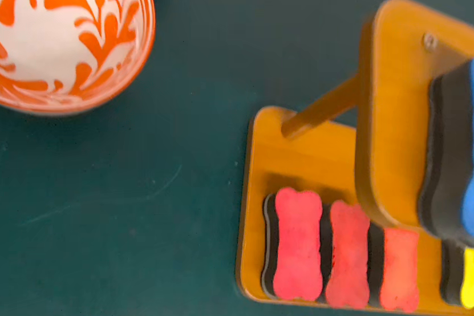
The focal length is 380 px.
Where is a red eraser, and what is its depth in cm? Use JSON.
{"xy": [293, 209], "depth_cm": 26.5}
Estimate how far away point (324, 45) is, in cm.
33.1
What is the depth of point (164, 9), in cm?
28.2
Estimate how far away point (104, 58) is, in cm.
24.2
